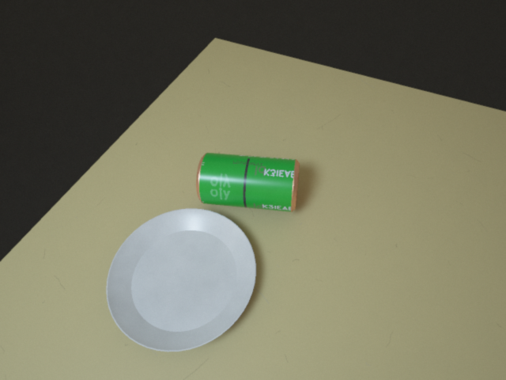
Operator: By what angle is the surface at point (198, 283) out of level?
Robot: Approximately 0 degrees
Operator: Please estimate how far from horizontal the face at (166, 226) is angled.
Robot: Approximately 33 degrees
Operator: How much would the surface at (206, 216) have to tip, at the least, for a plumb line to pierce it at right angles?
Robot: Approximately 36 degrees
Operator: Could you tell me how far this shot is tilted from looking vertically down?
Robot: Approximately 36 degrees
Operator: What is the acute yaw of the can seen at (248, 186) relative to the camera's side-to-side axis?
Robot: Approximately 9 degrees
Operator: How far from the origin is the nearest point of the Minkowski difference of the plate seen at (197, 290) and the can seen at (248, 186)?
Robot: Approximately 0.8 centimetres
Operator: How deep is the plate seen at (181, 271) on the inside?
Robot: Approximately 1.5 centimetres
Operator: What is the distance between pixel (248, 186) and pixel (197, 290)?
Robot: Approximately 13.3 centimetres
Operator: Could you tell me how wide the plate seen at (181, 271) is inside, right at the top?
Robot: Approximately 16.7 centimetres
